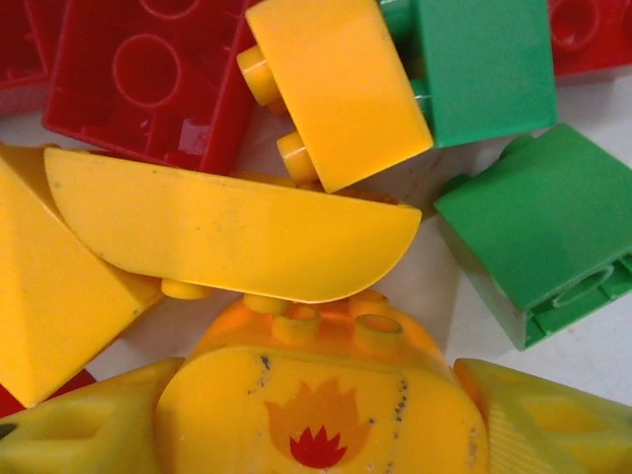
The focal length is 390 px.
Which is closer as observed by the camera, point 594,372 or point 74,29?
point 74,29

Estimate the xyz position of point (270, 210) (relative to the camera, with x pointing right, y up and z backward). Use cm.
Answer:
(-0.8, 0.4, -6.3)

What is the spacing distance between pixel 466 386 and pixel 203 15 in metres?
0.090

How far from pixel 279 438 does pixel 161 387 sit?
1.16 inches

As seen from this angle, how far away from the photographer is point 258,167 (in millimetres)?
94

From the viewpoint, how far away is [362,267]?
65mm

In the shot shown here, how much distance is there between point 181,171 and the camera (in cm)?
6.3

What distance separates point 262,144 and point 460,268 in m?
0.057

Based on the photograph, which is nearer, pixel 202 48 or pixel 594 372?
pixel 202 48

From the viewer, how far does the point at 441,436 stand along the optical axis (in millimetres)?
64

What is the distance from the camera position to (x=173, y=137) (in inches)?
3.05

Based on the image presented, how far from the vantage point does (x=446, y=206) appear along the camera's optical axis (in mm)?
81

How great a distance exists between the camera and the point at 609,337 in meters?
0.099

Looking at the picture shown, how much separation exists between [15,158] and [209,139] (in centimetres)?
3.3

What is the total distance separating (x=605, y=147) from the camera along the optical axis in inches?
3.56

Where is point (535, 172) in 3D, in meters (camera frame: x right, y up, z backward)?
(0.043, 0.013, -0.075)

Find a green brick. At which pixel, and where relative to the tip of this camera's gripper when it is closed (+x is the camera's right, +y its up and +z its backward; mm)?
(532,233), offset (38, 35, 23)

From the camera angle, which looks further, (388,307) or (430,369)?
(388,307)
